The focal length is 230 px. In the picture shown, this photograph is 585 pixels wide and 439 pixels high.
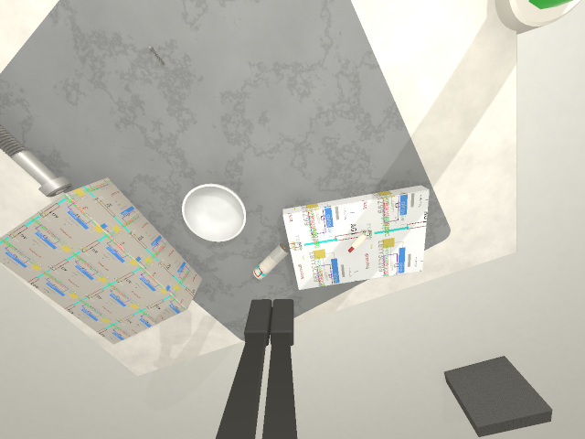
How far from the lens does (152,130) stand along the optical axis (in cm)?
29.8

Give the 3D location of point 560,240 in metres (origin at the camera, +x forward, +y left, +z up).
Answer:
(1.384, -1.623, -0.124)

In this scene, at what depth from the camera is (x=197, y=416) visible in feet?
6.947

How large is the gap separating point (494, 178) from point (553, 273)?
1.862 meters

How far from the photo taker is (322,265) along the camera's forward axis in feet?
1.217

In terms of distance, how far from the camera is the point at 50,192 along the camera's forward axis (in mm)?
298

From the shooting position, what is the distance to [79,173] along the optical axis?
31.9cm

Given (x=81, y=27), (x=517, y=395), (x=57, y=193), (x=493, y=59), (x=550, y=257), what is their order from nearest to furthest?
(x=81, y=27), (x=493, y=59), (x=57, y=193), (x=550, y=257), (x=517, y=395)

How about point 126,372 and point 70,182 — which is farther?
point 126,372

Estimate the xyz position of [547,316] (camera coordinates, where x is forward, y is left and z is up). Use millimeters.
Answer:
(1670, -1866, -711)

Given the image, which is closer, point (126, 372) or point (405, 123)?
point (405, 123)

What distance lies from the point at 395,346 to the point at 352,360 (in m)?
0.355

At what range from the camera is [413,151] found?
0.318 m

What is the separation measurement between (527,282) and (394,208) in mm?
1900

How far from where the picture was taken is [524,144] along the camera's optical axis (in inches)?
44.66

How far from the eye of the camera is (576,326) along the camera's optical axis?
1721 mm

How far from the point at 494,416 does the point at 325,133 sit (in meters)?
2.393
